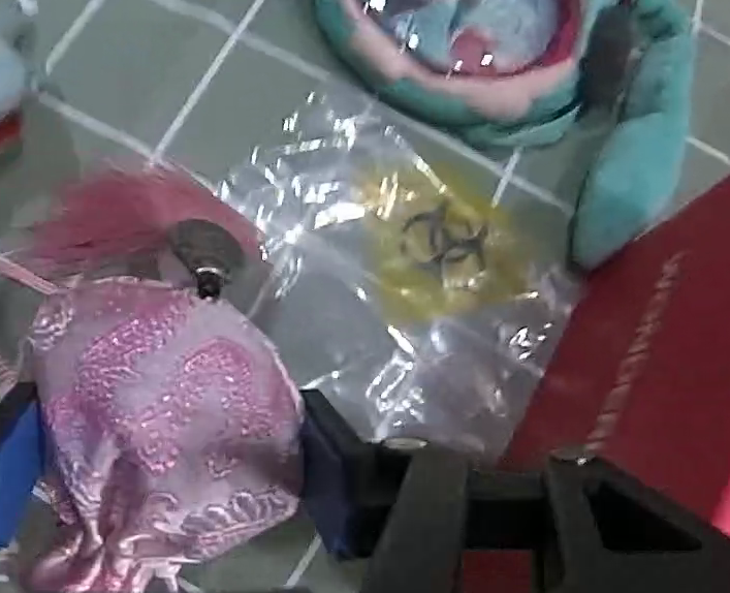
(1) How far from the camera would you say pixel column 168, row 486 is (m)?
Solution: I'd estimate 0.132 meters.
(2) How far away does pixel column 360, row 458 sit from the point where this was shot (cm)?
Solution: Close to 11.3 centimeters.
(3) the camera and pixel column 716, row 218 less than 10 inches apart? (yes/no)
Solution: yes
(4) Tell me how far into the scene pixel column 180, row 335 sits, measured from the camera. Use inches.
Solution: Maybe 5.2 inches.
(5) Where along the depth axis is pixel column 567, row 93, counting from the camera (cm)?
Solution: Maybe 22.0 centimeters.
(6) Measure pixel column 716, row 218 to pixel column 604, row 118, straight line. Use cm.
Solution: They're about 9.4 centimeters apart.
